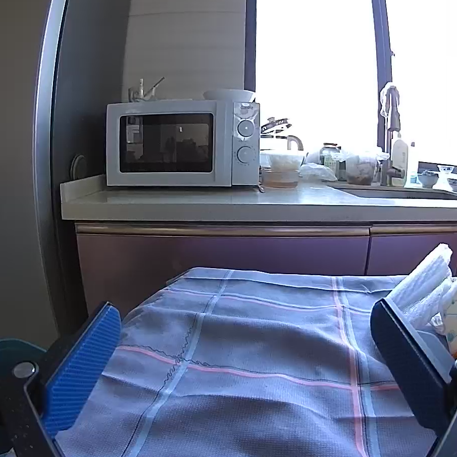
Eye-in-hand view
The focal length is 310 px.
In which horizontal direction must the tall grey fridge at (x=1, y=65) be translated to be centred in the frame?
right
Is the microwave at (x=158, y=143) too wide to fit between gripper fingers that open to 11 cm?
yes
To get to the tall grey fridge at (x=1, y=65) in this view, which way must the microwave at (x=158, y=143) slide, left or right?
left
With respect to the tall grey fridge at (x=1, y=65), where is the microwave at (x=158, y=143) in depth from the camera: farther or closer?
farther
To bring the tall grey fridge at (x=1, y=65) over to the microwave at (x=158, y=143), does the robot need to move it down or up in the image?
down
